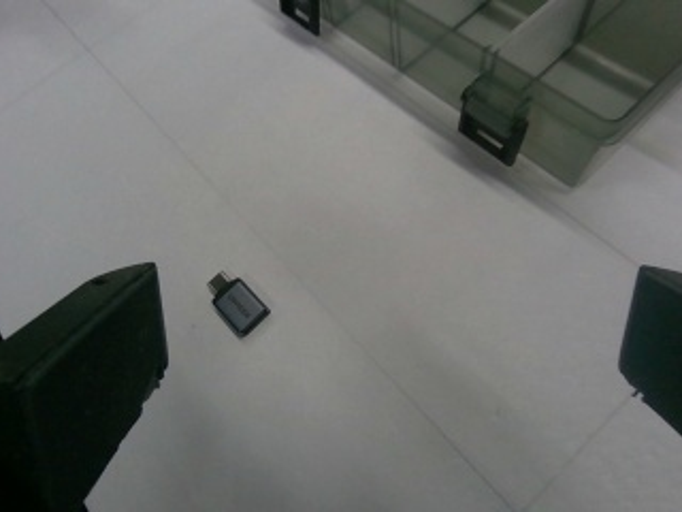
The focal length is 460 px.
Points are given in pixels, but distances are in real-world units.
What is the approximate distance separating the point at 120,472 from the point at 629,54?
0.259 m

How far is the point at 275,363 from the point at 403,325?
5.0 cm

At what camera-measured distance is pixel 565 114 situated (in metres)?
0.149

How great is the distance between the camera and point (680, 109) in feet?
0.613

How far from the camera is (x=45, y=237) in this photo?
0.214m

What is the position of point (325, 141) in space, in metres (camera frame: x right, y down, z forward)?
(-0.007, -0.052, 0.210)

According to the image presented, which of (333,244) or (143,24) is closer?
(333,244)

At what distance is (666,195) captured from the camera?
0.570 ft

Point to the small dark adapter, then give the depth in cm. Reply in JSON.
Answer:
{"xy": [241, 306], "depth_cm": 17.7}

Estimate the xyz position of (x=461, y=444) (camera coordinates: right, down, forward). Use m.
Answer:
(0.040, 0.063, 0.153)

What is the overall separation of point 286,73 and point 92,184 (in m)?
0.108

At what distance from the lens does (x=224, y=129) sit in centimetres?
22.2

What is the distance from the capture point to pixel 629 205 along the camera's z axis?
175 mm

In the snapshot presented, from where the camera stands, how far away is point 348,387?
0.166 meters

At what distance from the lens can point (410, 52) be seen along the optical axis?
19.4 centimetres

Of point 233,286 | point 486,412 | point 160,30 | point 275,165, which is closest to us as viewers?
point 486,412

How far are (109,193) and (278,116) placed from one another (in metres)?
0.087

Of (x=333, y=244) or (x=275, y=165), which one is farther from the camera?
(x=275, y=165)
